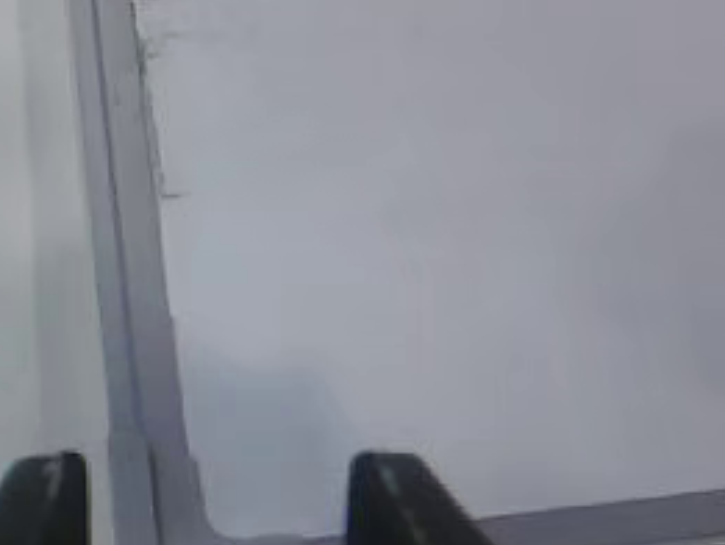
> ok so the surface at [326, 107] and the surface at [406, 499], which one is further away from the camera in this shot
Answer in a sentence.
Comparing the surface at [326, 107] with the surface at [406, 499], the object at greater depth is the surface at [326, 107].
> Depth-wise, the surface at [187, 421] or the surface at [523, 95]: which comes first? Answer in a sentence.
In the depth comparison of the surface at [187, 421] and the surface at [523, 95], the closer one is the surface at [187, 421].
> I need to know: is the surface at [573, 145] over 19 cm from the camera? Reply YES or NO.
YES.
> How far is the surface at [520, 265] from where the picture was taken? Measure in cm. Answer in a sentence.
Measured from the camera, the surface at [520, 265] is 34.4 cm away.
> The surface at [262, 207] is how far from the surface at [326, 107]? Measure in cm. Answer in a sentence.
Measured point to point, the surface at [326, 107] and the surface at [262, 207] are 3.6 cm apart.
> 20 cm: is the surface at [262, 207] farther than that from the camera? Reply YES or NO.
YES.
